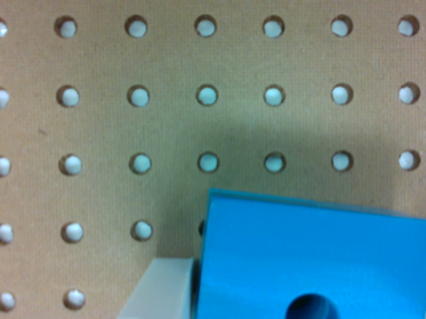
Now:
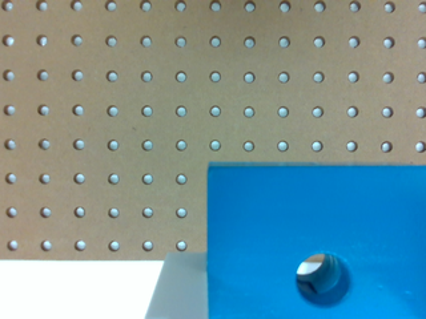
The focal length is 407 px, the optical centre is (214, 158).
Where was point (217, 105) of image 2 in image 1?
[211, 83]
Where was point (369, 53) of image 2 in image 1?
out of view
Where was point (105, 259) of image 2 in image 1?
out of view
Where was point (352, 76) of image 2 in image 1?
out of view
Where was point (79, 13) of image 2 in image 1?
out of view
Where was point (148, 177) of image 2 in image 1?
[74, 230]
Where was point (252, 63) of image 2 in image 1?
out of view
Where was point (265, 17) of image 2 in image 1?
out of view
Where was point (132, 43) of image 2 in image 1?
out of view
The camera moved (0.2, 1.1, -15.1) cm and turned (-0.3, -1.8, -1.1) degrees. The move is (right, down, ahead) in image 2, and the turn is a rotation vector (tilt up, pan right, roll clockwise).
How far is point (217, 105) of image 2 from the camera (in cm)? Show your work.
Same point in image 1: (211, 83)
Lens distortion: small
Corrected for the turn = (211, 83) rotated by (0.3, 1.8, 1.1) degrees = (225, 81)
Disparity in y = 81 − 105 = -24 px
Pixels from centre = 81 − 158 = -77 px
Depth = (focal length × move down − pixels from centre × move ahead) ÷ disparity = (407 × 1.1 − (-77) × (-15.1)) ÷ (-24) = (447.7 − 1162.7) ÷ (-24) = -715 ÷ (-24) = 29.8 cm
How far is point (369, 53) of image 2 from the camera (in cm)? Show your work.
Same point in image 1: out of view, so can't triangulate
Depth by eye ≈ 30.2 cm
